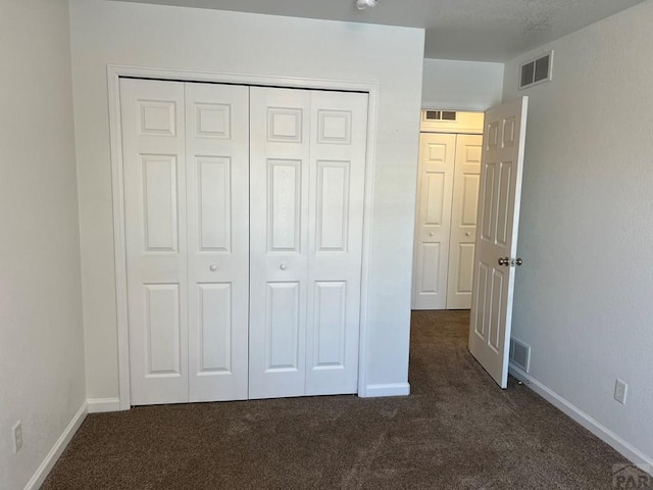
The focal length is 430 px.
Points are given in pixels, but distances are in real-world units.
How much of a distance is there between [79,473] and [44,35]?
2.16 m

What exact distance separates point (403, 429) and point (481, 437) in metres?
0.44

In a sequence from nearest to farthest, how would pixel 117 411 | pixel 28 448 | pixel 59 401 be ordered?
pixel 28 448
pixel 59 401
pixel 117 411

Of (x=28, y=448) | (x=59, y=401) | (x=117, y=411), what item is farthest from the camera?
(x=117, y=411)

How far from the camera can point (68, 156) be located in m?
2.39

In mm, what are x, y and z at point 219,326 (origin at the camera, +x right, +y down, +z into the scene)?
(-694, 528, 2795)

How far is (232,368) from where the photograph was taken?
2.84 m

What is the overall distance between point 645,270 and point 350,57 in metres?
2.05

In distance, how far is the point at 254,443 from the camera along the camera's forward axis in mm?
2383

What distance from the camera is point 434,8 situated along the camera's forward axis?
2410 mm

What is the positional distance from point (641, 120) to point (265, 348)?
8.32 feet

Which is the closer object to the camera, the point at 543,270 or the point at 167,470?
the point at 167,470

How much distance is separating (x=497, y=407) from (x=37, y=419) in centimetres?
263

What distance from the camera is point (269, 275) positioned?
9.19 feet

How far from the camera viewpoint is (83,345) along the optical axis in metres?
2.60

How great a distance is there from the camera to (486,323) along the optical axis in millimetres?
3400

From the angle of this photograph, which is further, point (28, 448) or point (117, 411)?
point (117, 411)

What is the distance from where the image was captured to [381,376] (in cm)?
298

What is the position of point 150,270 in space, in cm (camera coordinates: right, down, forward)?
(-110, 16, 267)

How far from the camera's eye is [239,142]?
8.71 ft

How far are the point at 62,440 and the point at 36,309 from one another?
781 mm

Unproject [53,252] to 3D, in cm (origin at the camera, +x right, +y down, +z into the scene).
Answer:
(-139, 4, 219)
